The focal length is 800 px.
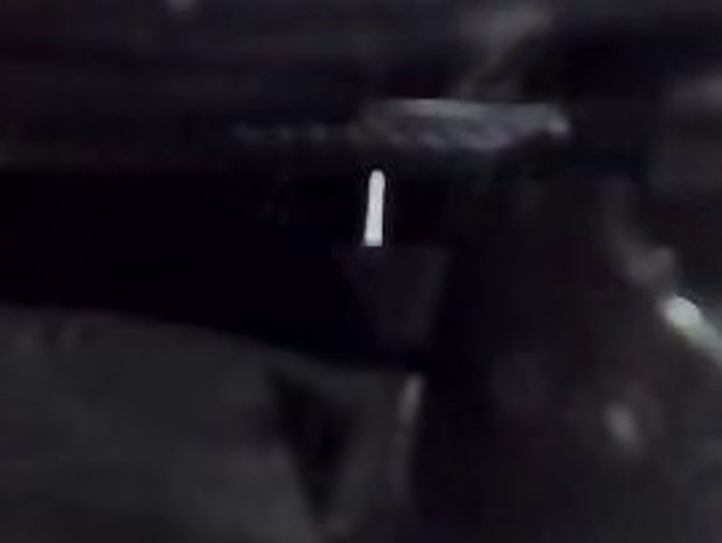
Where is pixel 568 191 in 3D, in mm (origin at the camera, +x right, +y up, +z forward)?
(13, 5, 55)

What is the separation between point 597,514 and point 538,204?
2.1 centimetres

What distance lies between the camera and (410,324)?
74 millimetres

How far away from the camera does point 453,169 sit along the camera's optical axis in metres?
0.063

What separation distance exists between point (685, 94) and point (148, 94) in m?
0.036

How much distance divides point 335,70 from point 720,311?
0.092 feet

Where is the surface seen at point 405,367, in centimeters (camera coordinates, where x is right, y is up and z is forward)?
(0.4, -0.9, 7.1)

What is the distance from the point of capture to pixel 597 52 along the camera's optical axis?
0.058 meters

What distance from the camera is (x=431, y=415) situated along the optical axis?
68mm

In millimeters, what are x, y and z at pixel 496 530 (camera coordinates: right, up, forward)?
(10, -20, 62)

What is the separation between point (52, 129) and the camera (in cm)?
6.0

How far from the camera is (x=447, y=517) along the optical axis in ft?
0.218

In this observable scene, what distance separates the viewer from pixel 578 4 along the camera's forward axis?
0.054 metres

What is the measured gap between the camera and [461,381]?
6.4cm

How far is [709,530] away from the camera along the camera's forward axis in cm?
5.1

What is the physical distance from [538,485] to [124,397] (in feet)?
0.119

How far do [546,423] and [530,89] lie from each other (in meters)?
0.023
